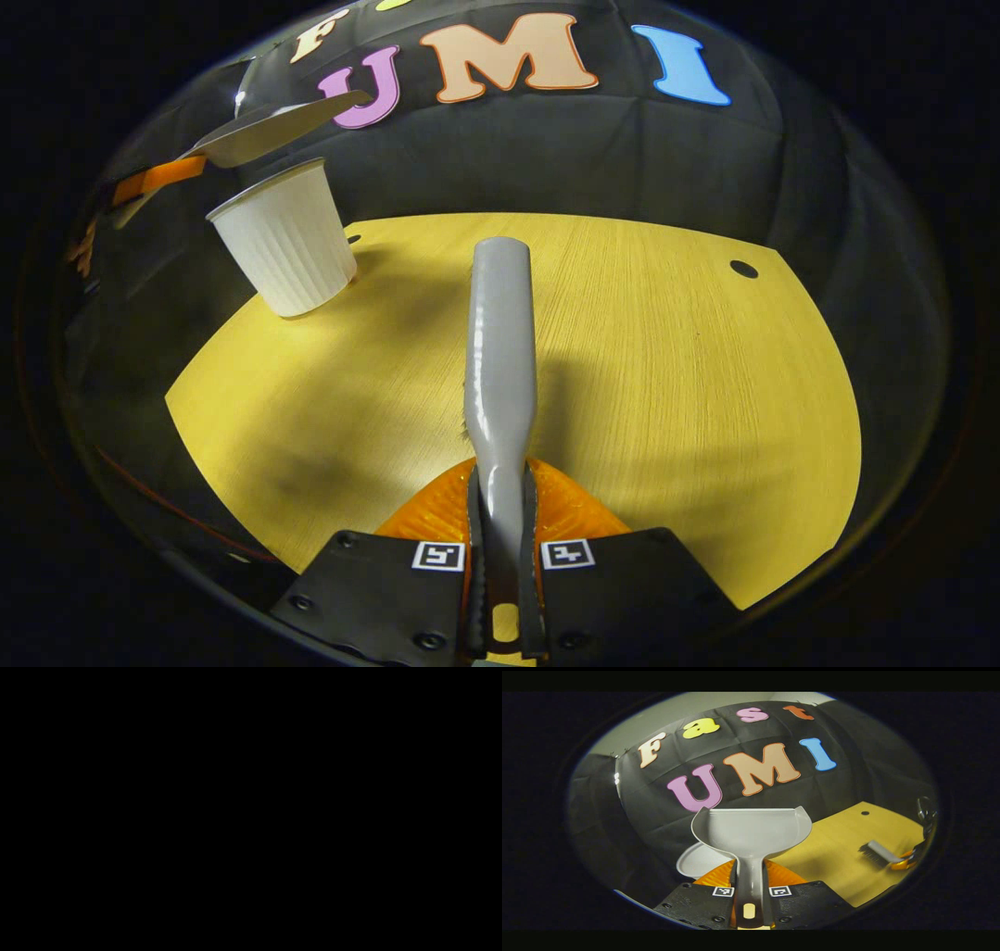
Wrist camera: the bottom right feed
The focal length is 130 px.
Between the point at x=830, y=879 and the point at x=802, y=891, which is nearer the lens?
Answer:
The point at x=802, y=891.
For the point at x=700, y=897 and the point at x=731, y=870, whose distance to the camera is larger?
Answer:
The point at x=731, y=870.
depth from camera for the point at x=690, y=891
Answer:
About 2.4 in.
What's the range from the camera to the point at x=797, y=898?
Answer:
About 2.2 in.
